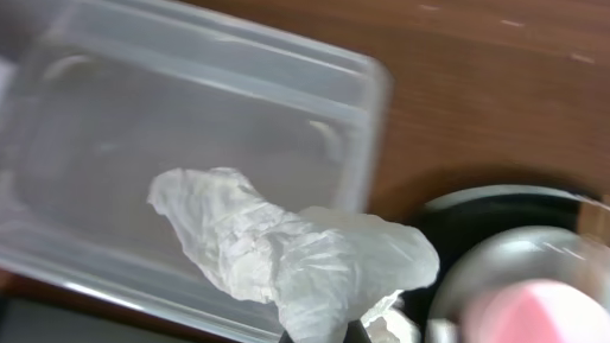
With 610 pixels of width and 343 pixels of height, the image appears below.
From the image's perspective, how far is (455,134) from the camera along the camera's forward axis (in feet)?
1.119

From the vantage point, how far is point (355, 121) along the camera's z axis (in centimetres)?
34.2

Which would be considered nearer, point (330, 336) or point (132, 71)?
point (330, 336)

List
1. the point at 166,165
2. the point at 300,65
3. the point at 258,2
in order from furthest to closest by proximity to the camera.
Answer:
the point at 258,2, the point at 166,165, the point at 300,65

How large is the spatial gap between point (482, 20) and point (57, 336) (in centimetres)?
47.0

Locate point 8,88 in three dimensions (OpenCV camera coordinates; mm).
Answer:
(-260, -73, 355)

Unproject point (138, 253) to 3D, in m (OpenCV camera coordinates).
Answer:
(-0.141, 0.070, 0.333)

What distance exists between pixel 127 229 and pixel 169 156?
0.237ft

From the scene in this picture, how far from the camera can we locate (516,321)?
0.721 feet

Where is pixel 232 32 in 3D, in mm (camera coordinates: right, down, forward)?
(-49, -94, 268)

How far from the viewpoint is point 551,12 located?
0.359 m

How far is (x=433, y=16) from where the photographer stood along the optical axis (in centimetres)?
36.7

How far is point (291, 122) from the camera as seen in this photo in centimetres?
35.0

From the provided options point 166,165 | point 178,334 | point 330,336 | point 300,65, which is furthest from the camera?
point 166,165

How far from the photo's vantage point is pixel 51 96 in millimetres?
373

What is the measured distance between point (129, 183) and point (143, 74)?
10.5cm

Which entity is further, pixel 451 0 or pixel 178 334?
pixel 451 0

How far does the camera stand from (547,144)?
1.092ft

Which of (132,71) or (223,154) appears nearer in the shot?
(223,154)

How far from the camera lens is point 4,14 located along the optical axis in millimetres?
331

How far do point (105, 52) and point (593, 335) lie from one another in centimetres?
44.6

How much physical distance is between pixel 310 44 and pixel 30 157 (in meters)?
0.282

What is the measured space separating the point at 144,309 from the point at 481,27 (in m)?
0.395
